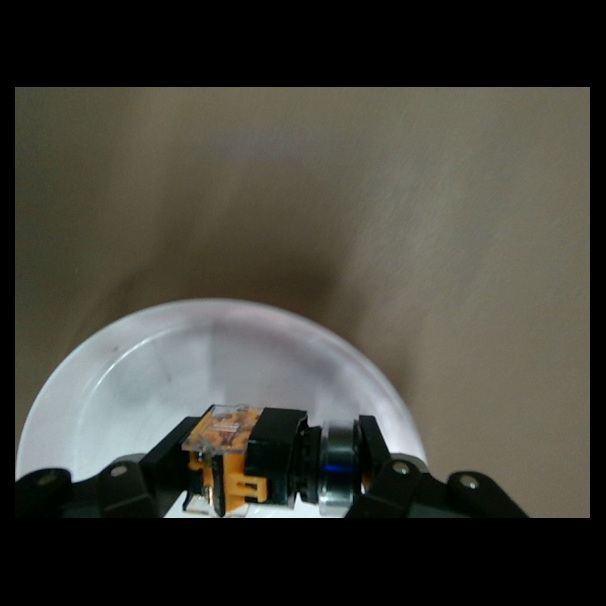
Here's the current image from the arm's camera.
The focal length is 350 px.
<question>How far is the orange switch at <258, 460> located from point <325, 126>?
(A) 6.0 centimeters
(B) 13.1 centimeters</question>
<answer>B</answer>
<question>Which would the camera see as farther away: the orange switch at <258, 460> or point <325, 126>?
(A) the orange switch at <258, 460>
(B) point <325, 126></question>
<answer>B</answer>
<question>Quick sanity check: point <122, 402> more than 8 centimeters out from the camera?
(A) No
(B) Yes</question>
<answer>B</answer>
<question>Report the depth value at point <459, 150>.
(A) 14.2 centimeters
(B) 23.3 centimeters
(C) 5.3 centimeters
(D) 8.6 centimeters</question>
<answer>A</answer>
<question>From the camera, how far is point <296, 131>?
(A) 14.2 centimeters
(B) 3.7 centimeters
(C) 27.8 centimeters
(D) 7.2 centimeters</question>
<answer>A</answer>
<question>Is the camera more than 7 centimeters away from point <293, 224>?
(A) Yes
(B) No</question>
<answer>A</answer>
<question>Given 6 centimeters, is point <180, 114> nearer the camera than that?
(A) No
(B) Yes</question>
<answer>A</answer>
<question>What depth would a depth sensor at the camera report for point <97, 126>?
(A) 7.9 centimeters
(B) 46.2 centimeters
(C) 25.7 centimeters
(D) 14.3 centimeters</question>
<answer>D</answer>
